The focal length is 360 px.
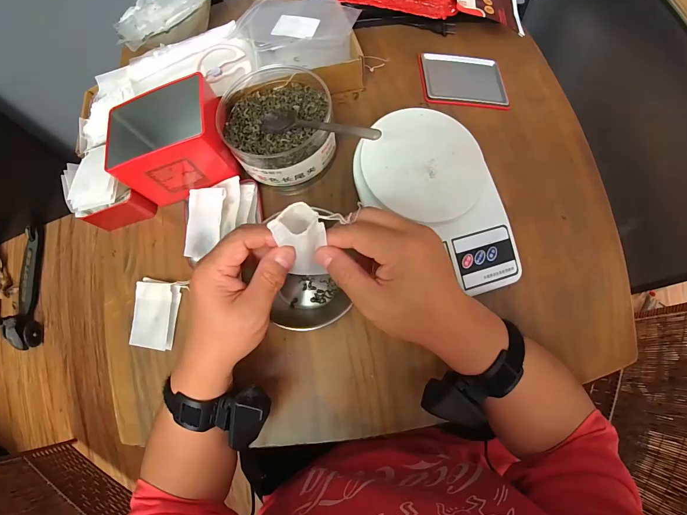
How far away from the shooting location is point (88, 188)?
32.0 cm

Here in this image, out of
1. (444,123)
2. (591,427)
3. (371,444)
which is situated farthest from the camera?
(371,444)

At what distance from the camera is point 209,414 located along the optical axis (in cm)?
28.2

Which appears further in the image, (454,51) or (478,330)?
(454,51)

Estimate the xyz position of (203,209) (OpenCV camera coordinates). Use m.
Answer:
(-0.154, -0.055, 0.375)

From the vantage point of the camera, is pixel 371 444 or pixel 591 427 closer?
pixel 591 427

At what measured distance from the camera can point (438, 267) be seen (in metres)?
0.26

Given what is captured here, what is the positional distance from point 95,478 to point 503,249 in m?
1.37

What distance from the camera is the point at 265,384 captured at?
37.1cm

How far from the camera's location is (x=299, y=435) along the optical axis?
35.6 cm

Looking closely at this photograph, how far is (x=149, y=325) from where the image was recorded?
373 mm

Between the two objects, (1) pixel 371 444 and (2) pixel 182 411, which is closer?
(2) pixel 182 411

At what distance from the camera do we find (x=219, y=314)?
260 mm

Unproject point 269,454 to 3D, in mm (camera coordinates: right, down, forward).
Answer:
(-107, 305, 488)

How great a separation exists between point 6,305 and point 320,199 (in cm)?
173.2

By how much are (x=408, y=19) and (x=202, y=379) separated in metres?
0.53

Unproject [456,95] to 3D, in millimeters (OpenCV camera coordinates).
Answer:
(152, -210, 420)

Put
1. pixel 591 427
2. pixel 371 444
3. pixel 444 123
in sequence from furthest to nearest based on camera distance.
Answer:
pixel 371 444 → pixel 444 123 → pixel 591 427

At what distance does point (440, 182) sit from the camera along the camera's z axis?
1.215 ft

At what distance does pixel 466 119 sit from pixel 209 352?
399 millimetres

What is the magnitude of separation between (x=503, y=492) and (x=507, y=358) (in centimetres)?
15.1

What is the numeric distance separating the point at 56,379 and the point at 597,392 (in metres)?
1.94

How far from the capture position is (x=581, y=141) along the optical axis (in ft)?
1.34
